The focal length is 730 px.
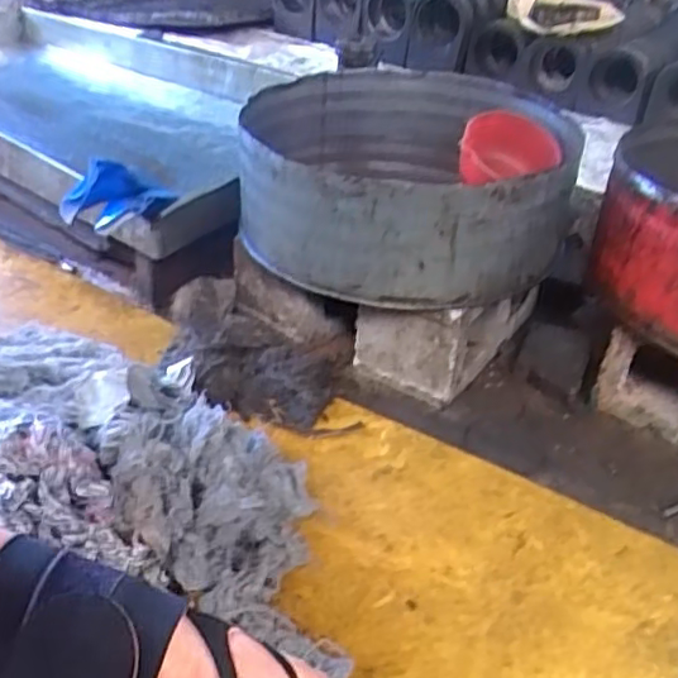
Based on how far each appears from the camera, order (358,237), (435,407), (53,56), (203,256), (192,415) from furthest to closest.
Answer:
(53,56) > (203,256) > (435,407) > (358,237) > (192,415)

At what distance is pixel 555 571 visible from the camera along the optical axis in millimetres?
909

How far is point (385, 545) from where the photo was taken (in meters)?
0.932

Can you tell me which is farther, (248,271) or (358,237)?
(248,271)

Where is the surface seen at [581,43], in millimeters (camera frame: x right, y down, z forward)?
(797, -972, 2388)

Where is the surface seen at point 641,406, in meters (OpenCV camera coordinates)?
(0.475, 0.106, 1.138)

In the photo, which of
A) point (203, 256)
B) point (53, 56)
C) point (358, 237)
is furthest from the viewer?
point (53, 56)

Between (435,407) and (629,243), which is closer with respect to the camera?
(629,243)

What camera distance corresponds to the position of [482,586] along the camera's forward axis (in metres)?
0.888

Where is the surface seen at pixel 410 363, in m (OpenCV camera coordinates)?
(0.114, 0.039, 1.160)

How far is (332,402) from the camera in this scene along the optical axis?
113.2 centimetres

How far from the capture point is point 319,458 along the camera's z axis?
1.046 metres

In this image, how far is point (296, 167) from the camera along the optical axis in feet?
3.328

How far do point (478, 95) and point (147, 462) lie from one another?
930mm

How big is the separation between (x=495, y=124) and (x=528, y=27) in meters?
1.369

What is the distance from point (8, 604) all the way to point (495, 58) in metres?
2.513

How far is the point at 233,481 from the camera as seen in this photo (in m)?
0.865

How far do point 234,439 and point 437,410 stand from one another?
0.375 meters

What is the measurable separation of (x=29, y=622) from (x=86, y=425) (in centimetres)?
58.0

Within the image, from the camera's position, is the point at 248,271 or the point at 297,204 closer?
the point at 297,204

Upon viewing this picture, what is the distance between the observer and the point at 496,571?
904 millimetres

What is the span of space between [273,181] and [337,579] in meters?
0.560

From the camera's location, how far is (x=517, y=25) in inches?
93.49
